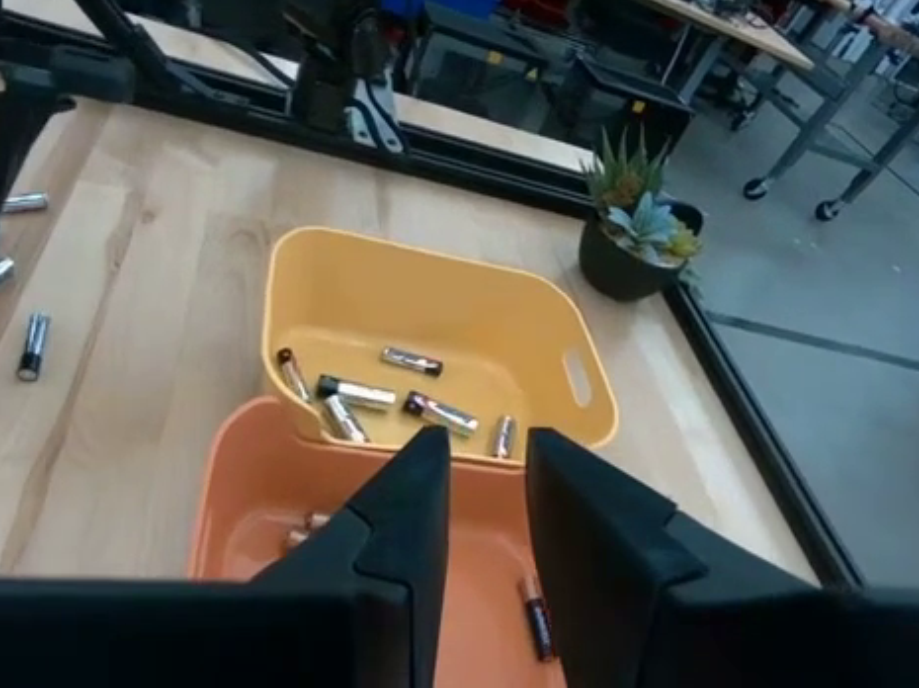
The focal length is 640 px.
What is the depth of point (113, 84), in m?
0.324
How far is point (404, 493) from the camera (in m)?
0.077
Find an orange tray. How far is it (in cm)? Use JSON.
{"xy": [366, 293], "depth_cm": 42.0}
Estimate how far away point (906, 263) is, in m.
3.480
